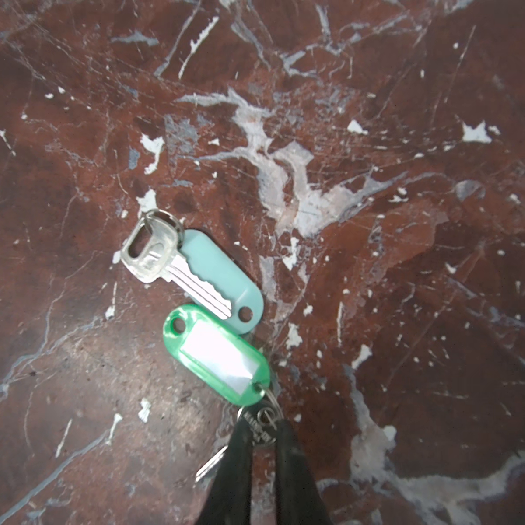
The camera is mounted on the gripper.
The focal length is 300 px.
<question>Give me the position of the white label, taking the gripper's closed fingertip point as the reference, in metres along the camera axes (x right, y down, z forward).</question>
<answer>(-0.015, -0.015, 0.022)</answer>
<question>In metres, how far is the pale teal tag from the fingertips along x, y and z, given camera axes x right, y down, z forward? Positive values mean it lies in that axis's positive direction from the fingertips.</question>
<answer>(-0.018, -0.047, 0.029)</answer>
